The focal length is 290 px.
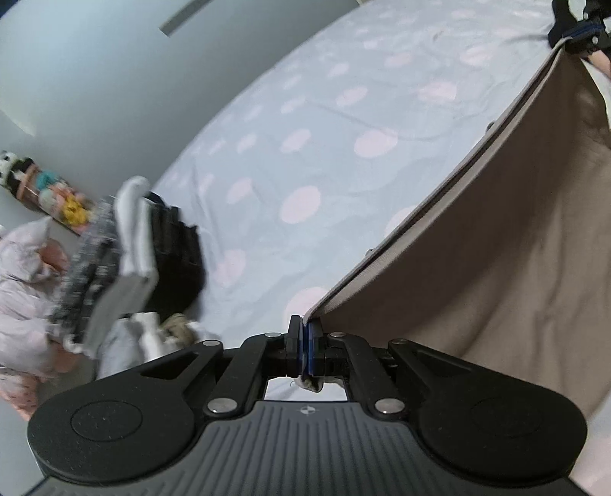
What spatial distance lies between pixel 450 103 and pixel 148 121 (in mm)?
1883

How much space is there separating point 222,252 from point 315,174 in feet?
0.694

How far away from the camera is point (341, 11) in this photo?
1.482m

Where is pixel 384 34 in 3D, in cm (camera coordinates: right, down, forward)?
(21.8, -61.4, 59.3)

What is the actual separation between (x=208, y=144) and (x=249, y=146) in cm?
32.0

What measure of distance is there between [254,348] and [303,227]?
0.320 meters

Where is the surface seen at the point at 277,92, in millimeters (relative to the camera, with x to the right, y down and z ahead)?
(-89, -491, 760)

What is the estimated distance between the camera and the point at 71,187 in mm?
1463

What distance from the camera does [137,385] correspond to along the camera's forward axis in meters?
0.061

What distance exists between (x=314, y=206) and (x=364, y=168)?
9.2 centimetres

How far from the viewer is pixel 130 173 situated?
1.696 metres

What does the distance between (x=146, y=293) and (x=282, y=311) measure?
229mm

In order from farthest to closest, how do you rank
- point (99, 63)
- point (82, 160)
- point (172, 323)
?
point (82, 160), point (99, 63), point (172, 323)

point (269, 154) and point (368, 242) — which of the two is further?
point (269, 154)

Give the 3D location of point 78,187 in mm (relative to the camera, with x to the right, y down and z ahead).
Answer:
(-1687, -490, 1555)

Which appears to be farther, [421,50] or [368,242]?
[421,50]

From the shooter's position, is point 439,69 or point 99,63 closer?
point 439,69

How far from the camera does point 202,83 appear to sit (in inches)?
60.83

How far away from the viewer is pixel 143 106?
57.96 inches

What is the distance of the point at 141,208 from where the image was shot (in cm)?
49.3

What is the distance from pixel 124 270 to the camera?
356 mm

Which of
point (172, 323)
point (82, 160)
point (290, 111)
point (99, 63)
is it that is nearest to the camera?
point (172, 323)

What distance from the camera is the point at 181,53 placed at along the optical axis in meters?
1.370
